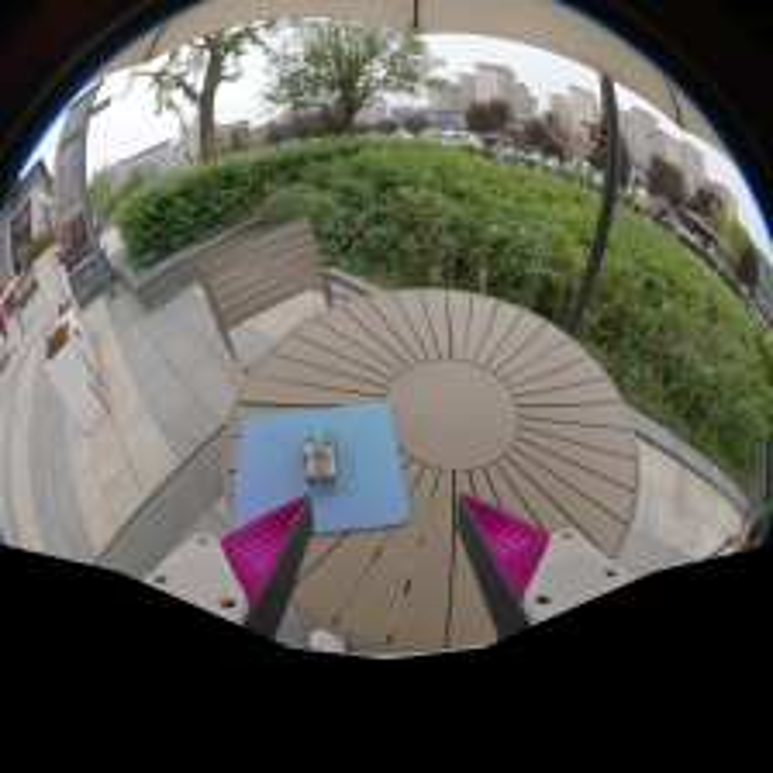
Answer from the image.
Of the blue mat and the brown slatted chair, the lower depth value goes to the blue mat.
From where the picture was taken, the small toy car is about 436 mm away.
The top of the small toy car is 33 mm above the table.
